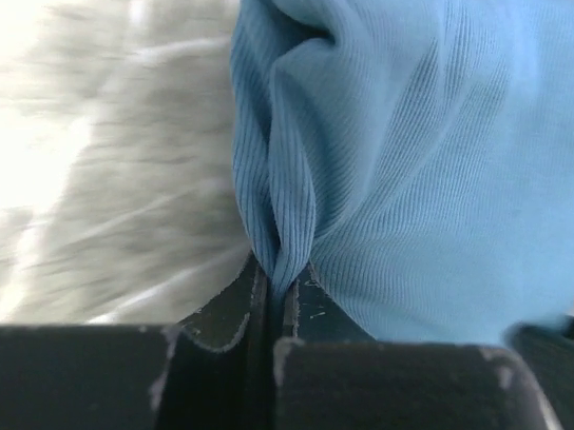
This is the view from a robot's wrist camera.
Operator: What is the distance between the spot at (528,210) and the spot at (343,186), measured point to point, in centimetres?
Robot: 9.9 centimetres
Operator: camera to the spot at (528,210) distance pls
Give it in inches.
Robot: 7.0 inches
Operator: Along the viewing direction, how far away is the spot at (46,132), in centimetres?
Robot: 11.7 centimetres
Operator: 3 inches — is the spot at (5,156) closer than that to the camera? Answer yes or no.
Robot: no
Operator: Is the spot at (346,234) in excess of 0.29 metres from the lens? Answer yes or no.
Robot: no
